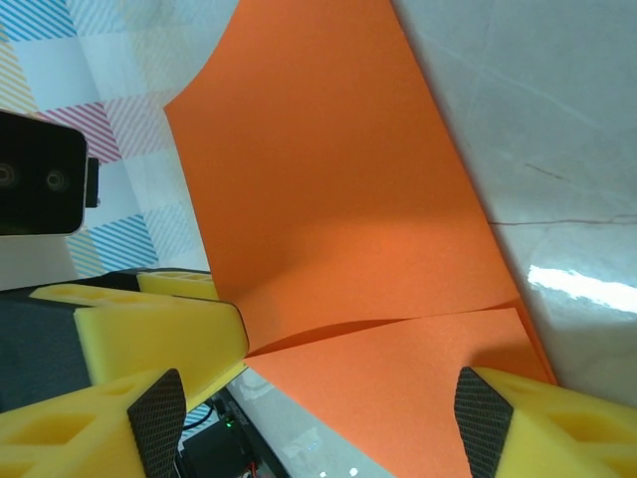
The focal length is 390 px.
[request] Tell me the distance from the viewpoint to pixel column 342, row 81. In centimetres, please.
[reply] 9.9 centimetres
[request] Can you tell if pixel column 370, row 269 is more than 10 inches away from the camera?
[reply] no
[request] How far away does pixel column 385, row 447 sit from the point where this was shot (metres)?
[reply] 0.126 metres
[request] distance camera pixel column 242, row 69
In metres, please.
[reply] 0.126 metres
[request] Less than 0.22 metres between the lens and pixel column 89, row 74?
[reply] no
